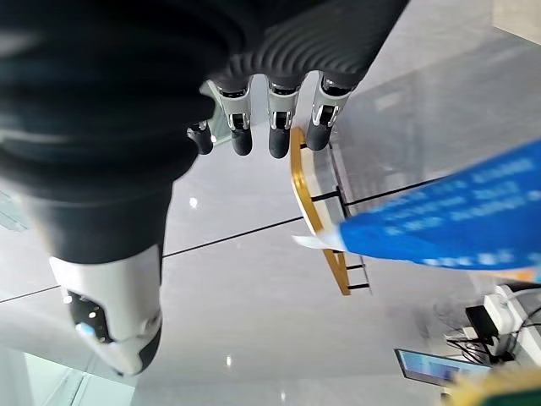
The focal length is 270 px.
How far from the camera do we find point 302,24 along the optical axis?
67 millimetres

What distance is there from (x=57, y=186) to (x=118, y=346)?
0.071m

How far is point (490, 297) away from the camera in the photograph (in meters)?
0.599

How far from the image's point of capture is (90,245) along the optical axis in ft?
0.263

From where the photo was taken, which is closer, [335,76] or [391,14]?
[391,14]

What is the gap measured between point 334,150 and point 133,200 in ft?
1.318

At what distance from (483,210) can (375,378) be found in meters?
1.238

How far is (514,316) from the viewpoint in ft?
1.812

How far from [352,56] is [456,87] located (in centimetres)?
35.8

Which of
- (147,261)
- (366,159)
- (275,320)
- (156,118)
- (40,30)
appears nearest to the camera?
(40,30)

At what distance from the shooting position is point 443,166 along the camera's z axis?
0.416m

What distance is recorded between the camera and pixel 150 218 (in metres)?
0.086

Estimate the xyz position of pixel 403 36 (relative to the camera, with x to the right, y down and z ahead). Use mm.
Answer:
(170, -206, 304)

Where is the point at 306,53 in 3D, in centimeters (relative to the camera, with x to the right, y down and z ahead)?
(1.4, -4.6, 7.6)

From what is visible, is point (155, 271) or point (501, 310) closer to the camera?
point (155, 271)

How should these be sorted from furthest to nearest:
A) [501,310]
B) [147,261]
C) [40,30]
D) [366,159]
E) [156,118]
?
[501,310], [366,159], [147,261], [156,118], [40,30]

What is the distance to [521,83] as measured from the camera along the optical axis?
0.316 meters

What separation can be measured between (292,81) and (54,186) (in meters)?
0.100

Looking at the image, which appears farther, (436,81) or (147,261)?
(436,81)

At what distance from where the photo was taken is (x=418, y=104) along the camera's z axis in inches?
14.01

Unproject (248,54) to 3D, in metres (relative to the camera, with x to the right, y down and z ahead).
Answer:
(-0.002, -0.047, 0.078)

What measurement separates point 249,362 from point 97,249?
1125mm

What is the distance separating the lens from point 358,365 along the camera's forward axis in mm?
1051
